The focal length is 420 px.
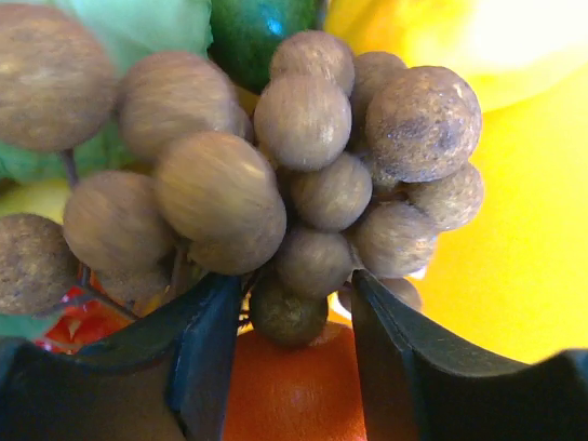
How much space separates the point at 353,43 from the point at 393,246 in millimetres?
61

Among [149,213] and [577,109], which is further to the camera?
[577,109]

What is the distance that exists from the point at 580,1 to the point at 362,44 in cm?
5.7

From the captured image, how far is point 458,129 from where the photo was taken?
9.6cm

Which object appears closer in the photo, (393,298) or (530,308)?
(393,298)

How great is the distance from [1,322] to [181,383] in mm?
92

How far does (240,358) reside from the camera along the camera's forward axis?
129 mm

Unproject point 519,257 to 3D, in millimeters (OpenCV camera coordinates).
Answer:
(79, 13, 147)

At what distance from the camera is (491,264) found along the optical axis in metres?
0.154

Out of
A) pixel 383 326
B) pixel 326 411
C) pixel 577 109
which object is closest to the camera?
pixel 383 326

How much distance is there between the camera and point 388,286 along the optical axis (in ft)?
0.423

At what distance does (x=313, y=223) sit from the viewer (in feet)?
0.371

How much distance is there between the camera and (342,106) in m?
0.098

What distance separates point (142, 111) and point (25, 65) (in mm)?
22

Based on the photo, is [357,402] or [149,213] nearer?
[149,213]

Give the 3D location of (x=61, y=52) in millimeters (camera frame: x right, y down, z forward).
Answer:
(-44, -32, 80)

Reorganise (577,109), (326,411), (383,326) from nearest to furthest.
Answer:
(383,326)
(326,411)
(577,109)

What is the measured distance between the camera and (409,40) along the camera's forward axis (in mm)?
116

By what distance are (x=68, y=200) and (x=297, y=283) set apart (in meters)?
0.060

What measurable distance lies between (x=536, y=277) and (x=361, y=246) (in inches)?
2.70

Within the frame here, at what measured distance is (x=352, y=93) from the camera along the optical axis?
0.112 metres

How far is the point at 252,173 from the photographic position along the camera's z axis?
0.292ft

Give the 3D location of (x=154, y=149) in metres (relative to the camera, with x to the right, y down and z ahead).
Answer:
(-0.031, -0.016, 0.094)
